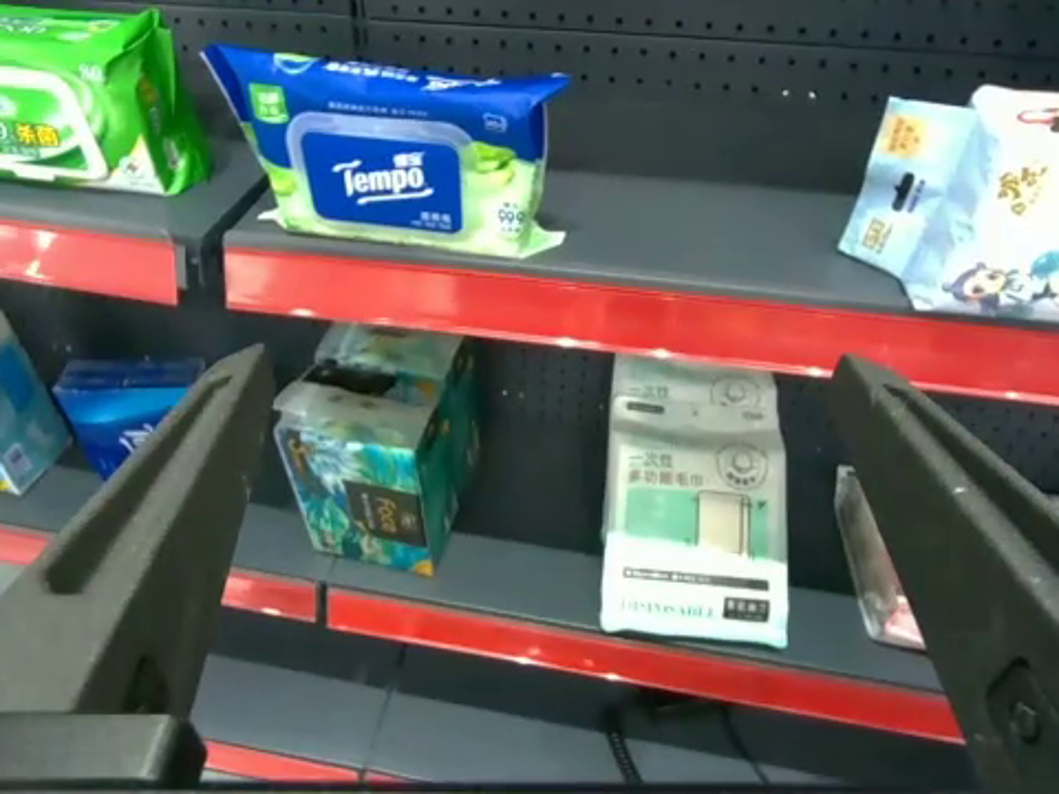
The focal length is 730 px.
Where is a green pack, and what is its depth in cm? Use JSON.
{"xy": [40, 98], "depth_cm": 45.0}
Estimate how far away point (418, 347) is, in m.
0.696
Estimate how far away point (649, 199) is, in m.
0.497
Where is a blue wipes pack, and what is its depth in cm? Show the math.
Pixel: (402, 153)
Opposite edges: (374, 240), (389, 66)
Span in the image = √((389 - 374)² + (240 - 66)²) = 175 px
True span ≈ 9.7 cm
Distance from the camera = focal length · true span / span in the image = 730 · 9.7 / 175 = 40.5 cm
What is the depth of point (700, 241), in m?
0.454
